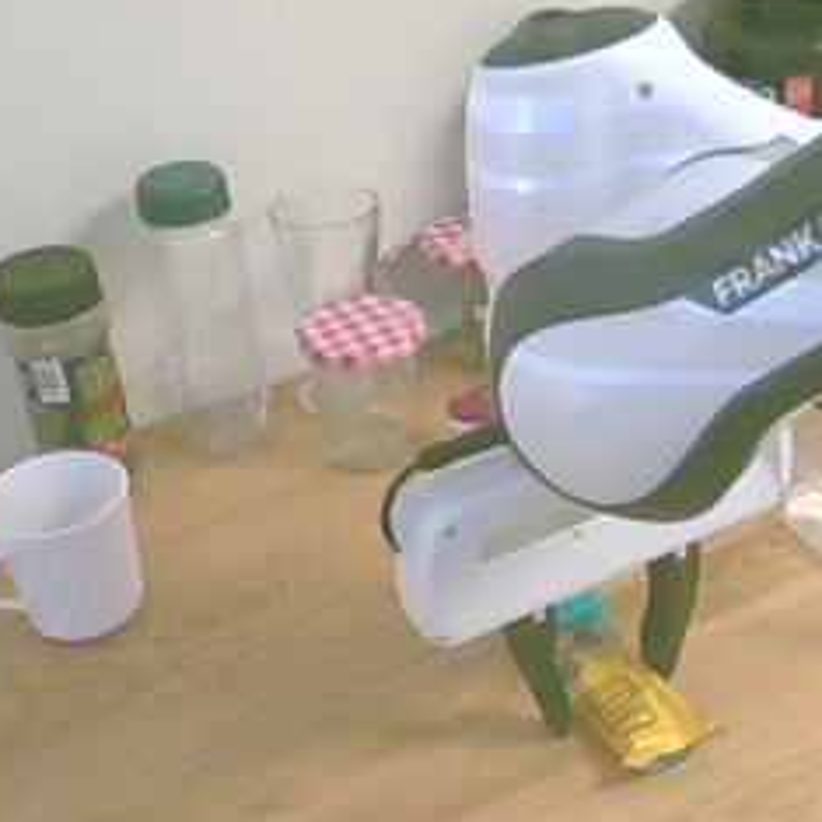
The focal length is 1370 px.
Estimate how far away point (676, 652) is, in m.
0.705
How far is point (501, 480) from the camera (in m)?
0.589
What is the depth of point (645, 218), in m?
0.444
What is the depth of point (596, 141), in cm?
49.4
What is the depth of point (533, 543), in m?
0.610
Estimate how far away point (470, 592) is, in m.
0.607
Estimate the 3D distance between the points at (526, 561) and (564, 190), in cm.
17.7
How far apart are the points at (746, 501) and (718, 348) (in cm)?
27.6
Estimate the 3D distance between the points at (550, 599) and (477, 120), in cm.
22.9
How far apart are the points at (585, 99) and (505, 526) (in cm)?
19.1
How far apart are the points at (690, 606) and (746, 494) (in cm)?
6.8
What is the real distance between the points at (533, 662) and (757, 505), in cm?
13.3
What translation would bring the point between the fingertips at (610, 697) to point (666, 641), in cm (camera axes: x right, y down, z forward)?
2.7, -3.0, -1.3
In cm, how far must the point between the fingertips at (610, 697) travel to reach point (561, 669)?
5.7
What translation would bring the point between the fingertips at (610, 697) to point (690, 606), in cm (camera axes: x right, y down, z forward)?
3.8, -4.9, -2.4
